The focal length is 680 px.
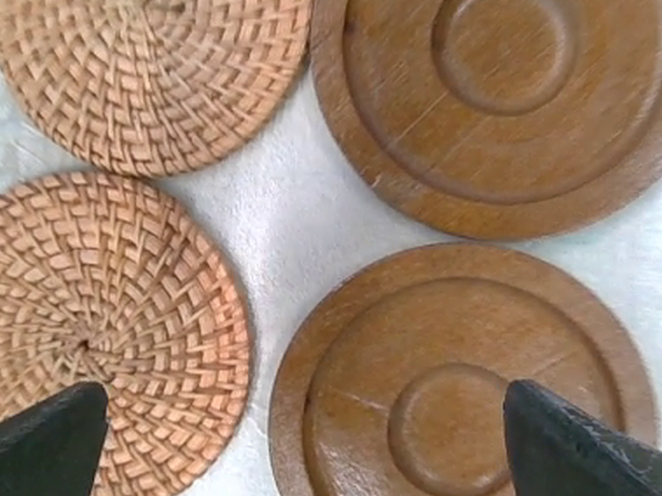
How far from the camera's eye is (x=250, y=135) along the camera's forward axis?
20.2cm

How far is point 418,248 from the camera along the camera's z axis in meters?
0.191

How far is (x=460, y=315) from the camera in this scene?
19.3 centimetres

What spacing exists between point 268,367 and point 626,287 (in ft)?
0.355

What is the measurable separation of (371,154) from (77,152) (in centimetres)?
8.9

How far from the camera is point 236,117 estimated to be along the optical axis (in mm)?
202

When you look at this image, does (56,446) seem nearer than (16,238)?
Yes

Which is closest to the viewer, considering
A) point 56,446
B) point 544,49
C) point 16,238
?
point 56,446

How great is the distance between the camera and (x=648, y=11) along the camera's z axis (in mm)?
184

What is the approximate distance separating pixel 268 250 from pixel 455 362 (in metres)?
0.065

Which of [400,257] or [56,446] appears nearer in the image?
[56,446]

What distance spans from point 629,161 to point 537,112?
28mm

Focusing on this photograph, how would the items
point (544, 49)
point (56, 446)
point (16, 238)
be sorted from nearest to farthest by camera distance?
point (56, 446) → point (544, 49) → point (16, 238)

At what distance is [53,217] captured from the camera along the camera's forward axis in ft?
0.690

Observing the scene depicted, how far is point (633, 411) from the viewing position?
0.185 m

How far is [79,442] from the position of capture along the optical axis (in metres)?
0.131

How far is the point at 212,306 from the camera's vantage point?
8.04 inches

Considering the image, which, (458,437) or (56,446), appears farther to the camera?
(458,437)

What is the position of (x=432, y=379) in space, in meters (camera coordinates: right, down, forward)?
(0.029, 0.038, 0.195)

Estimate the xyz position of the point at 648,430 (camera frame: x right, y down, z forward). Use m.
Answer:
(0.089, 0.051, 0.185)

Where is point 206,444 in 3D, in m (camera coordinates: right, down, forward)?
(-0.038, 0.060, 0.206)

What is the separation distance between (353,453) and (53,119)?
13.5 centimetres

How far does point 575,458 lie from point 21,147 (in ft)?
0.612
